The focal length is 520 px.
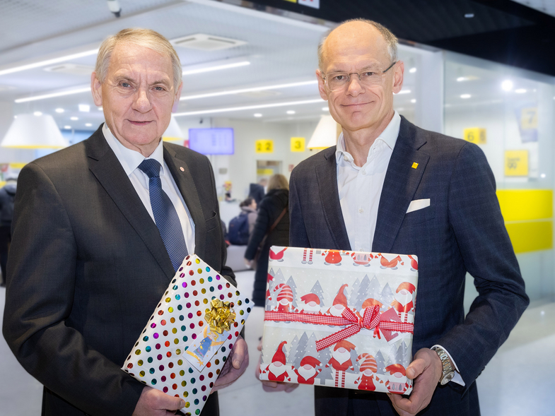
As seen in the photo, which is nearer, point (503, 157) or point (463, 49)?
point (463, 49)

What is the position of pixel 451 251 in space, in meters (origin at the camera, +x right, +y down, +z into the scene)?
(0.49, 0.12, 1.50)

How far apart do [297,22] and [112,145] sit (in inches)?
117

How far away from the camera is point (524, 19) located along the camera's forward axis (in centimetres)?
569

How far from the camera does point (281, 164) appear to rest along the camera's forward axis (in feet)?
65.0

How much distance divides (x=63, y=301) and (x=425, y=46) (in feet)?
15.2

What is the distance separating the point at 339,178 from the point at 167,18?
5.54 meters

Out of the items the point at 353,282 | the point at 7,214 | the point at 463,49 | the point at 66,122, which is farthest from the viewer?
the point at 66,122

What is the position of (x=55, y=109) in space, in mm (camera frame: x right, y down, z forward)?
(-6412, -2859, 14990)

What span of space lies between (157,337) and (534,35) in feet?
20.5

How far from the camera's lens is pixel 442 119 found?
17.8 feet

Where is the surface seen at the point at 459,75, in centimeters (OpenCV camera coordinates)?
(194, -141, 563)

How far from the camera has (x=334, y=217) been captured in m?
1.56

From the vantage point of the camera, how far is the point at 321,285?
1.27 metres

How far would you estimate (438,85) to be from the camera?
5424mm

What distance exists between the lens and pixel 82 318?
1.41 meters

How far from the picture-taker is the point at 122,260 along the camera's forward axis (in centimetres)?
138

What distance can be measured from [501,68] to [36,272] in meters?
6.28

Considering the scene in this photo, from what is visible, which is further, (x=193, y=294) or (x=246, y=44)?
(x=246, y=44)

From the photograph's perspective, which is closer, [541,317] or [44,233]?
[44,233]

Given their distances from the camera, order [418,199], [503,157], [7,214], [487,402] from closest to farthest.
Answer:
[418,199]
[487,402]
[503,157]
[7,214]

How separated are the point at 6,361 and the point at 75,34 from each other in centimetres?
470

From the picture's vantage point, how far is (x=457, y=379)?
1.33 metres
